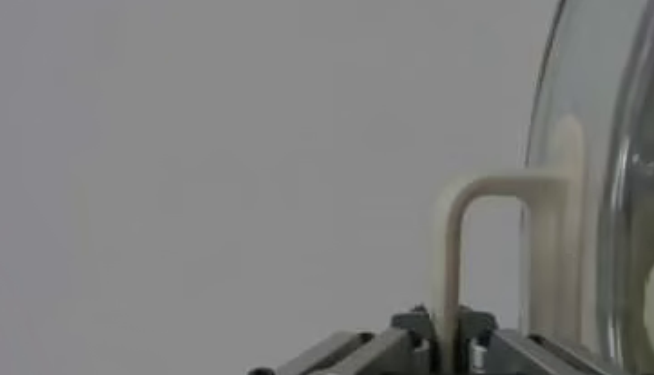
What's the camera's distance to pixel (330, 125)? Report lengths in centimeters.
Looks like 54cm.
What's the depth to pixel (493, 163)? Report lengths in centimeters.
Close to 51cm.
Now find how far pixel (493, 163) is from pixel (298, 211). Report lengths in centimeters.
It comes to 18cm.
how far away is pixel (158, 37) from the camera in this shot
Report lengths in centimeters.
Estimated at 56cm.
